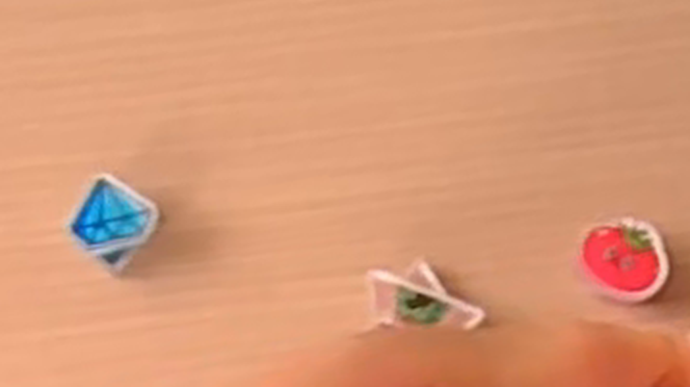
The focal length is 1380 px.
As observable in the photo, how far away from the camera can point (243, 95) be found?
0.813 feet

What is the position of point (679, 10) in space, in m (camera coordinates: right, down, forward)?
(0.061, -0.034, 0.256)

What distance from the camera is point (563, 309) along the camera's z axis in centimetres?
23.4

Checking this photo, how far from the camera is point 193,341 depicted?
231 millimetres

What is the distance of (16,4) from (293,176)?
0.206 ft

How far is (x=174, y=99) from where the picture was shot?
0.810 feet

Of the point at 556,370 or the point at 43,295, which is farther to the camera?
the point at 43,295

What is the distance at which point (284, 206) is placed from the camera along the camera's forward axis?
0.785 feet

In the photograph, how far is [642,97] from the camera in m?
0.247

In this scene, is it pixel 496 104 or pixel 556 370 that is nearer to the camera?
pixel 556 370

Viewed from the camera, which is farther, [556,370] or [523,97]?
[523,97]

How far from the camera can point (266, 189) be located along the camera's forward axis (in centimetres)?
24.1

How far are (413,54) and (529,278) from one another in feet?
0.152

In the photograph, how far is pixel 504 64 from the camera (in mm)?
250

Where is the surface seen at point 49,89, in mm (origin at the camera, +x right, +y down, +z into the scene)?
(-54, -19, 248)

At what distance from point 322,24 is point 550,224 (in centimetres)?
5.5

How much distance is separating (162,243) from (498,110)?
0.209ft

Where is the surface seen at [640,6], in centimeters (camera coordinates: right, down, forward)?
(5.4, -3.4, 25.6)

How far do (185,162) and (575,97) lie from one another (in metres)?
0.070

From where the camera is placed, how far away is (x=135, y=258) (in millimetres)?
235

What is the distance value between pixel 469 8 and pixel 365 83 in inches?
0.96
